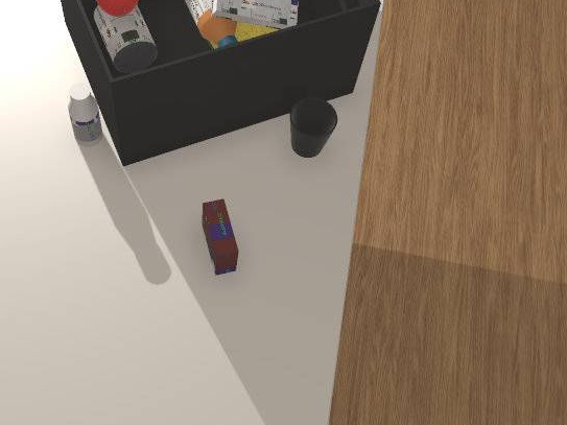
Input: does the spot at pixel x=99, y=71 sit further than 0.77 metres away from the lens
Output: yes
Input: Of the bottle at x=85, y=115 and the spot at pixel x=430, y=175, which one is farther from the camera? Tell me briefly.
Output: The spot at pixel x=430, y=175 lies farther out.
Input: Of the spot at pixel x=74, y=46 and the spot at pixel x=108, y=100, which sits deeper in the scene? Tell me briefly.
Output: Farther: the spot at pixel x=74, y=46
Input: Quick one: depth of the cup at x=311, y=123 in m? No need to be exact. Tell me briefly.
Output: Somewhere near 1.3 metres.
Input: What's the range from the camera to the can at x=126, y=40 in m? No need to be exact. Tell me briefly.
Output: About 1.2 metres.
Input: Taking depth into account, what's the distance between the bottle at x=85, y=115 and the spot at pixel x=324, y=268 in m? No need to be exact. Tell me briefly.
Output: Looks like 0.4 metres.
